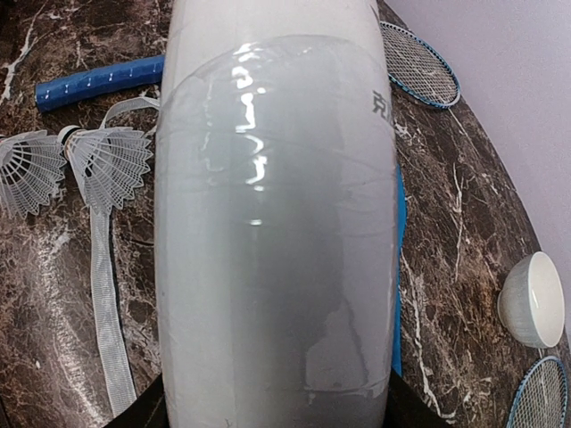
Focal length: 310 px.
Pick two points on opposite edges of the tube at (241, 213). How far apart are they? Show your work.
Real size ≈ 5.0 cm
Endpoints: (155, 213), (396, 213)
Apparent size = 396 - 155 = 241 px
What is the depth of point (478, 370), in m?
0.259
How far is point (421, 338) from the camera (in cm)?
25.1
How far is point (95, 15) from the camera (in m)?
0.271
